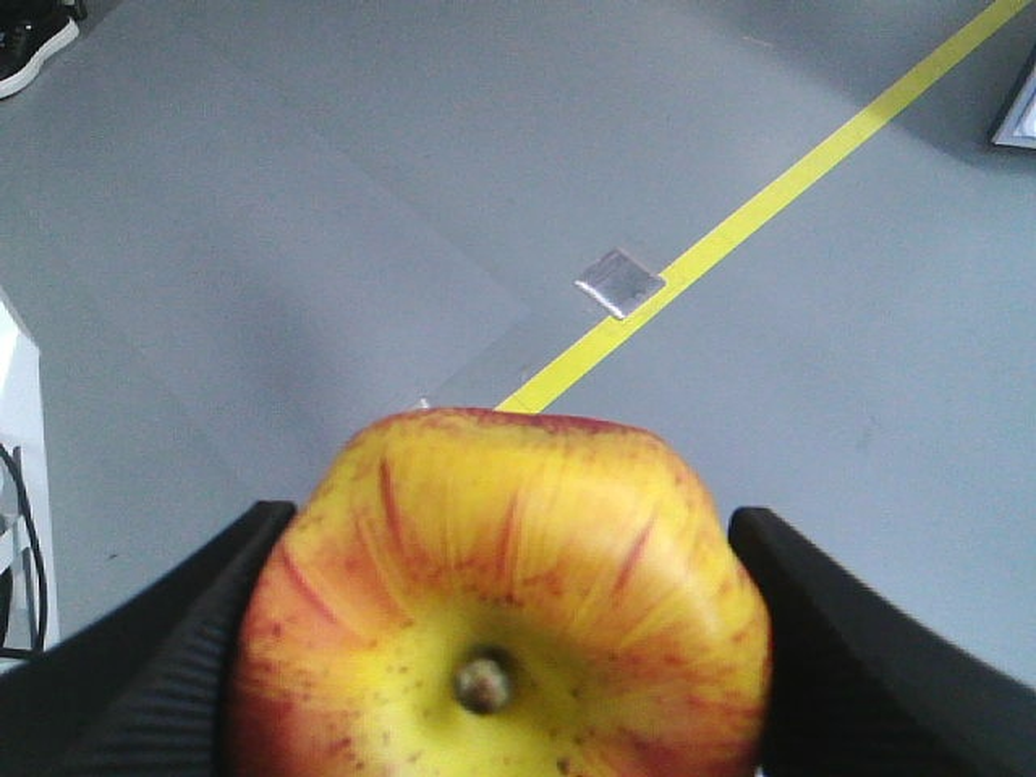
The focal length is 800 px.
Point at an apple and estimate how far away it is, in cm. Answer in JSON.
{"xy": [502, 594], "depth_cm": 9.3}
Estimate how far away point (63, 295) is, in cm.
144.0
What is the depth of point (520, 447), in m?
0.098
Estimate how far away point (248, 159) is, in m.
1.610
